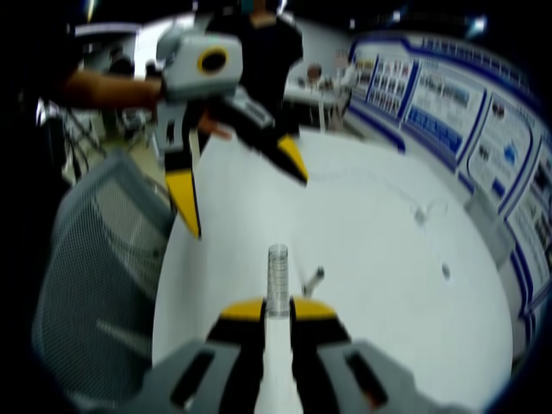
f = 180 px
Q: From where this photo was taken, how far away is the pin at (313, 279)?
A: Approximately 21.5 centimetres.
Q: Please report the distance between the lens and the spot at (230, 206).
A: Approximately 33.6 centimetres.
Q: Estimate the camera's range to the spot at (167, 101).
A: Approximately 12.2 centimetres.
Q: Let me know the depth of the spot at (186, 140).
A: Approximately 13.1 centimetres.
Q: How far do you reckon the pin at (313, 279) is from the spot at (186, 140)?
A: Approximately 20.6 centimetres.
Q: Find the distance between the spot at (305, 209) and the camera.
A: Approximately 36.2 centimetres.
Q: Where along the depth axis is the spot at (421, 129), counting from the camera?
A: Approximately 171.4 centimetres.
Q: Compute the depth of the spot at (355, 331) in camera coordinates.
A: Approximately 20.2 centimetres.
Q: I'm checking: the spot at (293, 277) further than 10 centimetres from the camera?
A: Yes.
